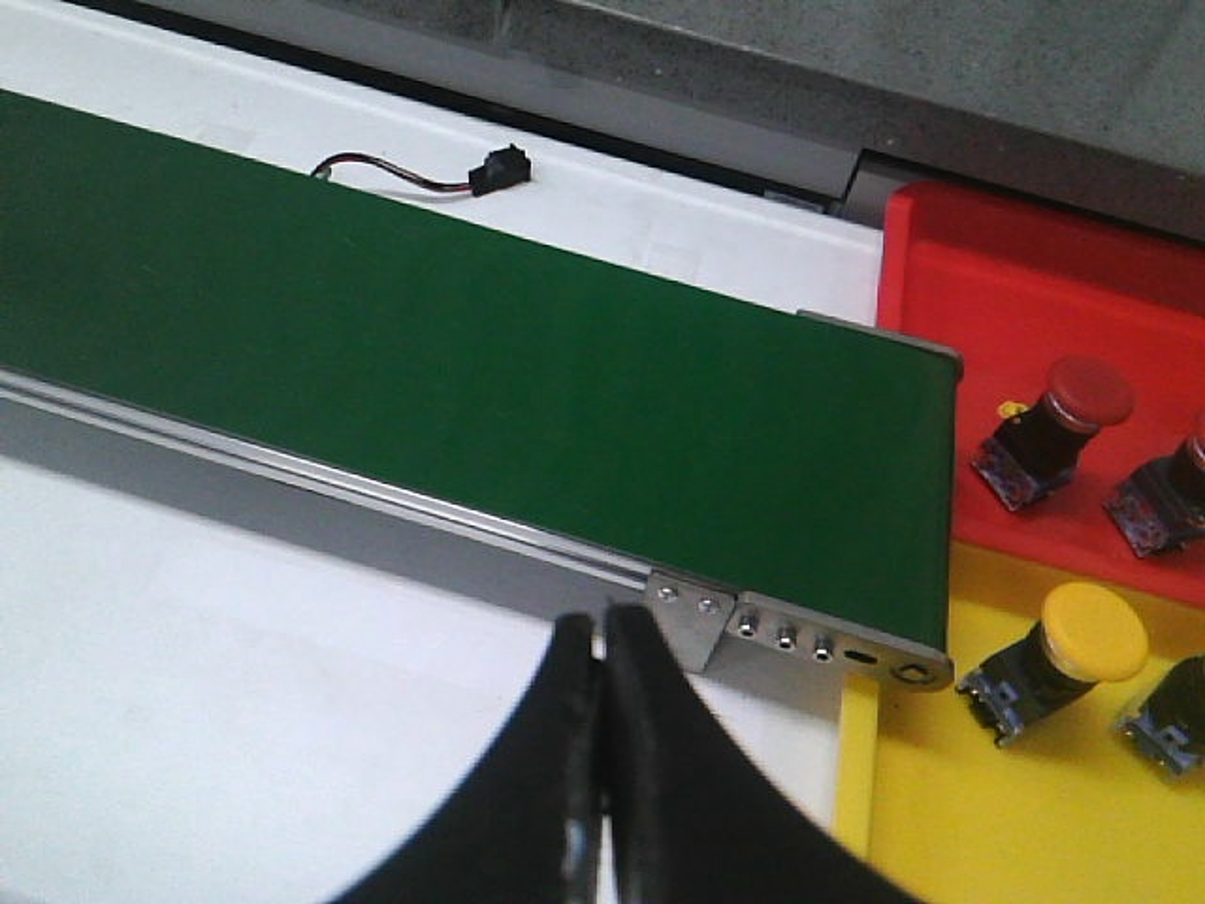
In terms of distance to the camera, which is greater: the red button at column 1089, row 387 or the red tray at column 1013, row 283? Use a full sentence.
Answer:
Between the red button at column 1089, row 387 and the red tray at column 1013, row 283, the one lying at greater depth is the red tray.
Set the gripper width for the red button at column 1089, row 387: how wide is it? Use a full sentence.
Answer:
For the red button at column 1089, row 387, the width is 3.6 cm.
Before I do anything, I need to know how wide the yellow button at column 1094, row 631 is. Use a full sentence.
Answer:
In reality, the yellow button at column 1094, row 631 is 3.6 cm wide.
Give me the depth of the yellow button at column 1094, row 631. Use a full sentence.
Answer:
The range from the camera to the yellow button at column 1094, row 631 is 33.6 cm.
